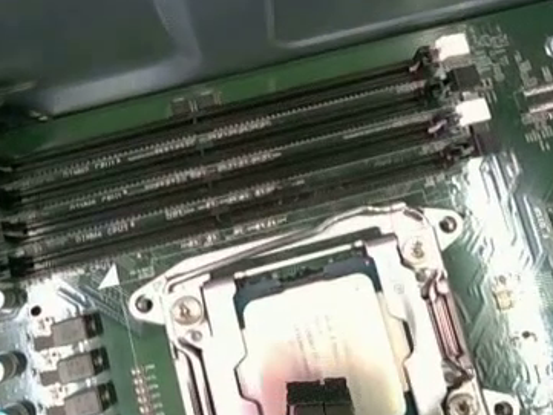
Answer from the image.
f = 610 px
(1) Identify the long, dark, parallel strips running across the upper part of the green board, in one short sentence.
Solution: They are memory (DIMM) slots.
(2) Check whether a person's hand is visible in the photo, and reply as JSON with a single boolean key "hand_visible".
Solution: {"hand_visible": false}
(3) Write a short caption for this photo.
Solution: CPU socket and memory slots on a green motherboard
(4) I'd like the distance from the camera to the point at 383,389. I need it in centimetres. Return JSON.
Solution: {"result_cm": 17.3}
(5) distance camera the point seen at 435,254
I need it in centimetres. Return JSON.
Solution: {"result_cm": 18.0}
